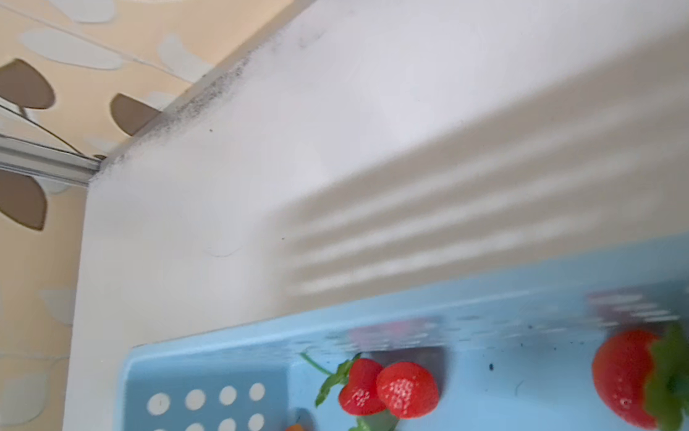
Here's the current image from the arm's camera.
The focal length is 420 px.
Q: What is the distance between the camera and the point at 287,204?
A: 267 millimeters
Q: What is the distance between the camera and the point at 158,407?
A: 187 millimeters
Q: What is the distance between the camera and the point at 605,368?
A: 109 millimeters
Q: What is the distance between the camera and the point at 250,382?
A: 213 millimeters
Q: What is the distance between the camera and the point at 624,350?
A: 107 millimeters
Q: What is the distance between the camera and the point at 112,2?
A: 344 millimeters
